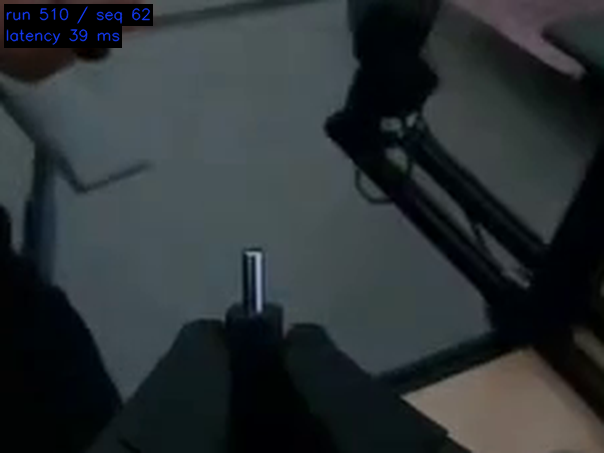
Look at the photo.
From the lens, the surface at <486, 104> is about 2.48 m away.
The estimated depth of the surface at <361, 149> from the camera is 0.80 m.
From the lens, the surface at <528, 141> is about 2.38 m away.
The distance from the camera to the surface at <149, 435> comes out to 0.07 m.
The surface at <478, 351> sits 0.66 m from the camera.
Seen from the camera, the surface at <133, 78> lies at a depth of 2.25 m.
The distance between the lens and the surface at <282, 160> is 2.09 m.
